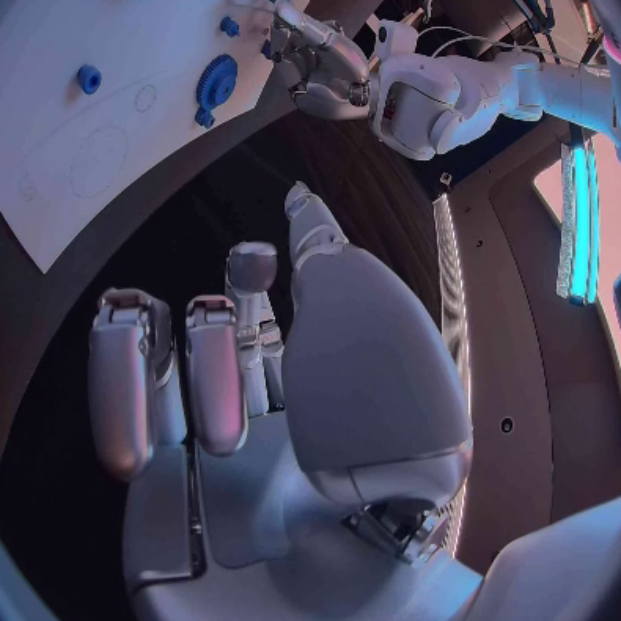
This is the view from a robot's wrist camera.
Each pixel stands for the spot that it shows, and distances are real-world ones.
- Any idea how far pixel (194, 98) is from pixel (162, 191)?
- ~139 mm
- Let me know the depth of pixel (450, 296).
- ~1672 mm
- For this image, determine the depth of pixel (131, 217).
- ~218 mm
- How much is the distance from pixel (376, 180) to pixel (148, 134)?
- ~1555 mm
